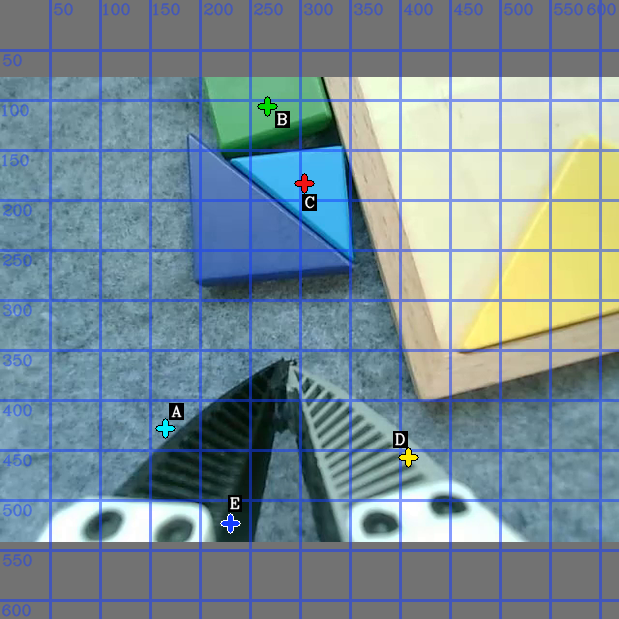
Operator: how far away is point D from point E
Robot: 3.6 cm.
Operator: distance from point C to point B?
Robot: 2.6 cm.
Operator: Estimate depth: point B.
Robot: 13.0 cm.
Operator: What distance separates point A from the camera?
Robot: 13.7 cm.
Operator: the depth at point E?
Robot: 7.8 cm.
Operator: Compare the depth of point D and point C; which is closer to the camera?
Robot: Point D.
